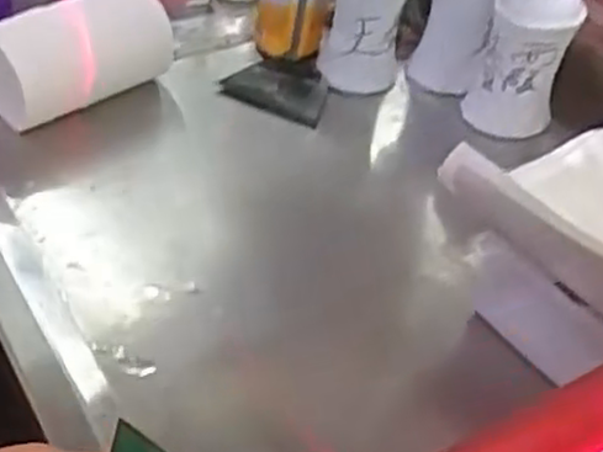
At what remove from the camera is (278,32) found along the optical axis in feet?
2.309

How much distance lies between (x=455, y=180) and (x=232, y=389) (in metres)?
0.220

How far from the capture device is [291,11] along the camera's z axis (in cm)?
69.4

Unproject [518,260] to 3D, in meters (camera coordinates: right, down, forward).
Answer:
(0.109, 0.020, 0.478)

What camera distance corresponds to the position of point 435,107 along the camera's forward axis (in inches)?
27.90

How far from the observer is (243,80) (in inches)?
26.99

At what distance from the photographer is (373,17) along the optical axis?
2.168 feet

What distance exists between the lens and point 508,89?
651 mm

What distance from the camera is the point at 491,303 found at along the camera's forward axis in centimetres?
51.3

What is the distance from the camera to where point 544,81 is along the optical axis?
0.652 m

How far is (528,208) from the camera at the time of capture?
427mm

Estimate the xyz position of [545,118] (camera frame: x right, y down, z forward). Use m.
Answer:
(0.168, -0.072, 0.674)

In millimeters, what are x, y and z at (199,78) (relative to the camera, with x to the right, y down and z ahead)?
(-83, -116, 704)
